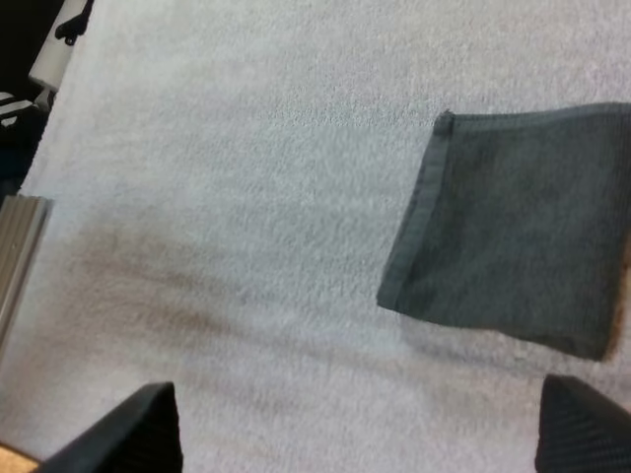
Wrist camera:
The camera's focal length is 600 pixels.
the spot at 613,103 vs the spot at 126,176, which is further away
the spot at 126,176
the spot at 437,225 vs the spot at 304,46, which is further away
the spot at 304,46
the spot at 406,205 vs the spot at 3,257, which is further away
the spot at 3,257
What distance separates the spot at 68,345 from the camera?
0.610 metres
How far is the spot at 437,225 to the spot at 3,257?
0.523 metres
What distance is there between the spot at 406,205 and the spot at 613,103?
0.152 metres
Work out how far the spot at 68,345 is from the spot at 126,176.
0.184 metres
